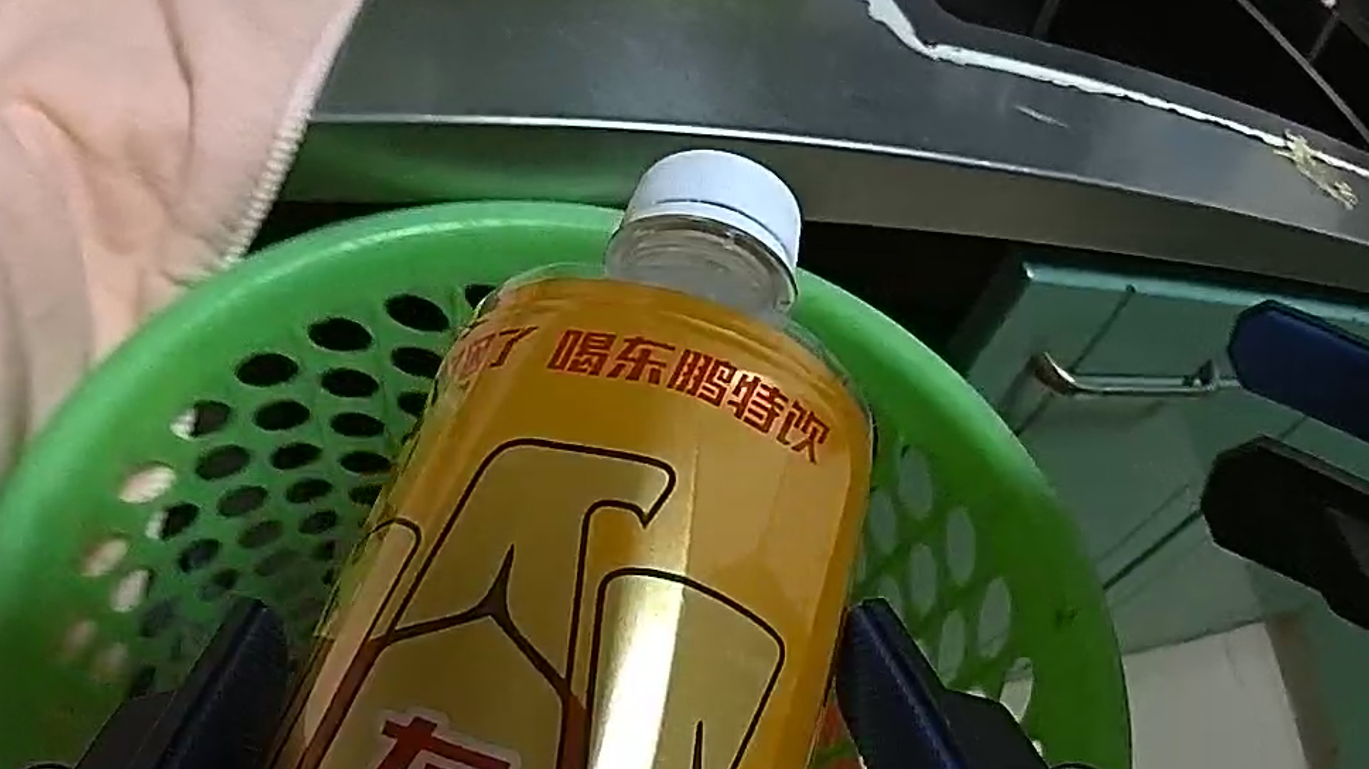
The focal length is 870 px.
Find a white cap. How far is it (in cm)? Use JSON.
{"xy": [716, 187], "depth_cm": 13.1}
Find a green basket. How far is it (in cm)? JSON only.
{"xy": [221, 461], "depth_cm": 23.5}
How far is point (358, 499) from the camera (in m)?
0.293
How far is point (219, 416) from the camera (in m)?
0.227
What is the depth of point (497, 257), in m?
0.242
